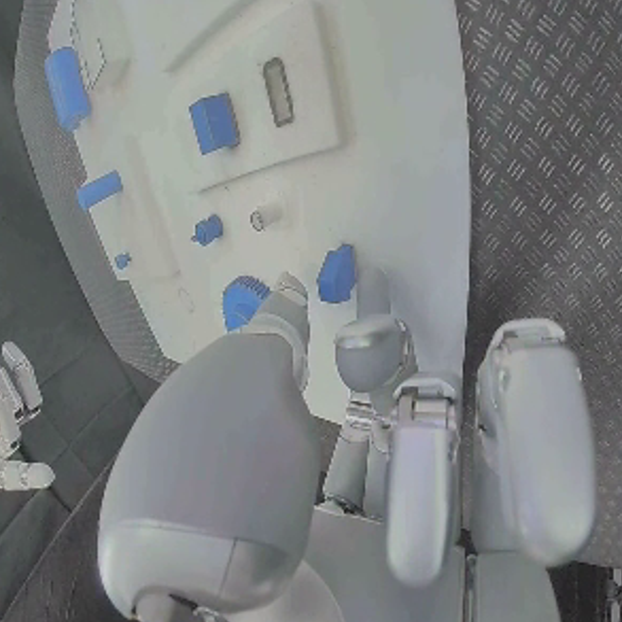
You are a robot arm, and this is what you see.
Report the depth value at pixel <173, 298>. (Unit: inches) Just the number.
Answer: 10.6
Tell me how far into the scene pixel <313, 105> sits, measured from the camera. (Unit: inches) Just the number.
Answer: 4.4
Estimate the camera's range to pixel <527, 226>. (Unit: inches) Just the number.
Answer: 3.9
